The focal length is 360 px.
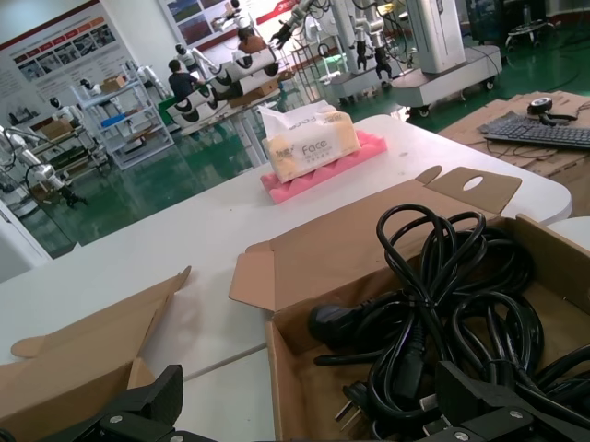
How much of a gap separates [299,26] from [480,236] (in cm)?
313.2

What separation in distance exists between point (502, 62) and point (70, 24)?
594.6 cm

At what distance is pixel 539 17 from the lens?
9.595 feet

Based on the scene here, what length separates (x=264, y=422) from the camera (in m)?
0.297

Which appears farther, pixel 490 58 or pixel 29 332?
pixel 490 58

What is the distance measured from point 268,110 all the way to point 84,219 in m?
4.074

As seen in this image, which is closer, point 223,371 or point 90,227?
point 223,371

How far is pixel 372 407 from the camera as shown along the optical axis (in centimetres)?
23.1

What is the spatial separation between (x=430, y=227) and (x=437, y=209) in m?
0.057

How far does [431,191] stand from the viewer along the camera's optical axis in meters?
0.457

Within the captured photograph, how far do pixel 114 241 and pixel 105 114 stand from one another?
18.140 ft

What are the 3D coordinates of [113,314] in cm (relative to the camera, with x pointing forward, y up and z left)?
(53.7, -13.7, 27.4)

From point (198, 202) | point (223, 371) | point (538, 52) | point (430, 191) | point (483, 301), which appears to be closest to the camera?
point (483, 301)

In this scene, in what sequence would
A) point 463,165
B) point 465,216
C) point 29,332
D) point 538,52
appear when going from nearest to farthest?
point 465,216 < point 463,165 < point 29,332 < point 538,52

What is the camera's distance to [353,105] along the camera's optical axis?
10.814 ft

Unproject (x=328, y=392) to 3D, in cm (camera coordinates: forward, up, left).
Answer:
(29.2, -13.8, -2.6)

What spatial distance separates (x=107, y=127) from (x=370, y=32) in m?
4.611

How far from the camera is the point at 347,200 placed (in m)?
0.559

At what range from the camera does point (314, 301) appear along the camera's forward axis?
33.4 centimetres

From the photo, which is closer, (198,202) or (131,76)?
(198,202)

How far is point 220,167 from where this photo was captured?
3776mm

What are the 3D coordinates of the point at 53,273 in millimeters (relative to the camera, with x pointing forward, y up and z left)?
(797, -111, 541)

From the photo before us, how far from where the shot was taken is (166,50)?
564.1cm
